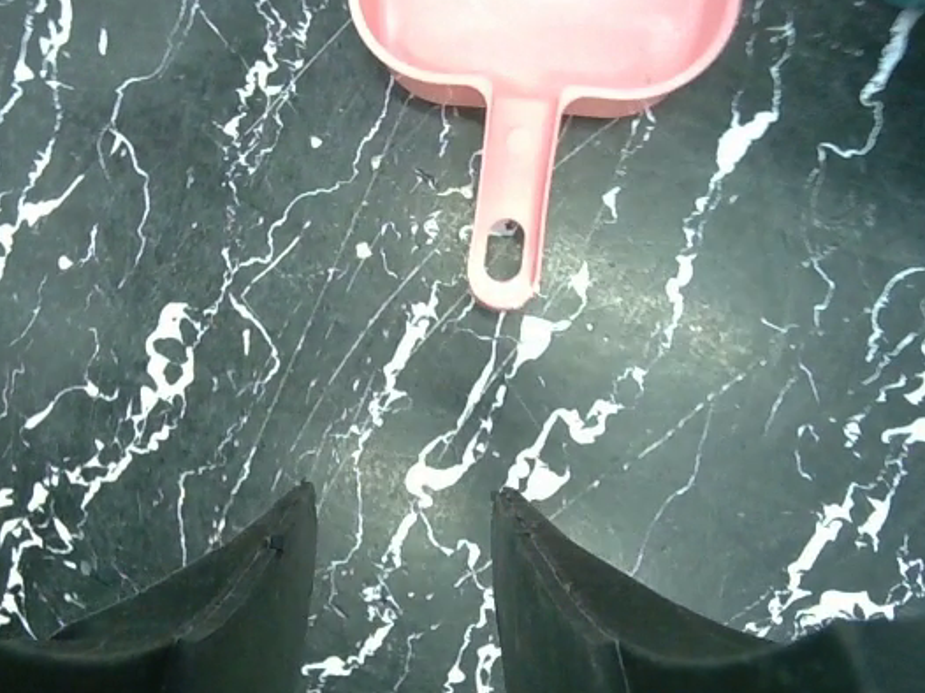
### Would the hand remain short of the pink dustpan following a 100 mm forward move along its axis? Answer yes or no.
yes

### How far does the TCP still need to travel forward to reach the level of the handle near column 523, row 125 (millimetres)?
153 mm

### Compared with the jaws, is the handle on the left or the right?
right

### How far to the side of the end effector does the pink dustpan lie (millimetres)?
51 mm to the right

